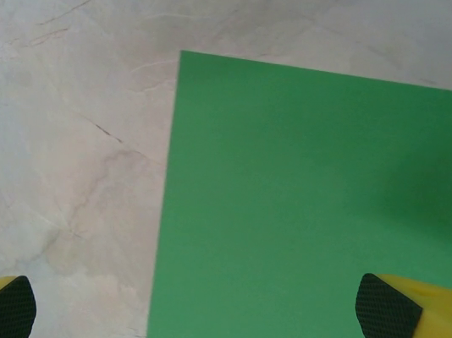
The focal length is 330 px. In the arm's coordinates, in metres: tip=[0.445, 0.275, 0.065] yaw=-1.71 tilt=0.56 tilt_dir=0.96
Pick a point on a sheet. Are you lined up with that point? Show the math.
Sheet: pixel (304, 216)
Going straight down, the gripper lands at: (254, 229)
Gap right in the picture ≈ 0.019 m
Gap up in the picture ≈ 0.009 m
Picture right, in the arm's axes = (cos(yaw), sin(yaw)) = (cos(-1.71), sin(-1.71)) = (-0.139, -0.990)
Picture up, in the arm's axes = (-sin(yaw), cos(yaw)) = (0.990, -0.139)
Move = gap right × picture right + gap up × picture up = 0.019 × (-0.139, -0.990) + 0.009 × (0.990, -0.139) = (0.006, -0.020) m
New position = tip + move = (0.445, 0.275) + (0.006, -0.020) = (0.451, 0.255) m
Length of the move = √(0.006² + (-0.020)²) = 0.021 m
Lined up (within 0.02 m)? 0.021 ≥ 0.02, so no
